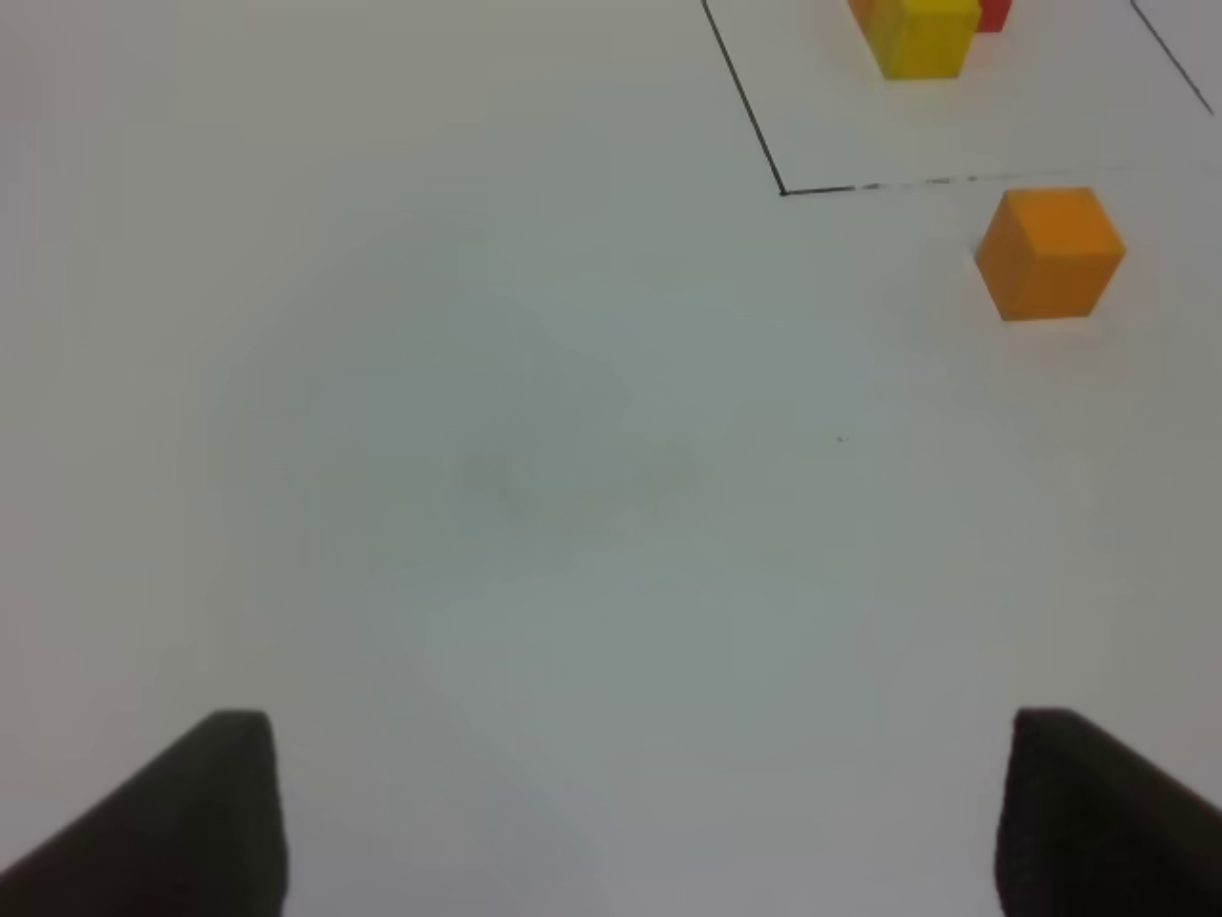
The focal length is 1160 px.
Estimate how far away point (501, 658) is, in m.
0.388
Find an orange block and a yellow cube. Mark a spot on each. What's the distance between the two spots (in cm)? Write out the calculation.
Orange block: at (1051, 256), depth ~ 46.5 cm
Yellow cube: at (919, 37), depth ~ 57.2 cm
Offset across the image ~ 12.7 cm
Depth offset = 57.2 - 46.5 = 10.7 cm
Total distance = sqrt(offset across the image**2 + depth offset**2) = sqrt(12.7**2 + 10.7**2) = 16.6 cm
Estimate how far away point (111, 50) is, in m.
0.568
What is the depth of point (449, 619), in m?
0.395
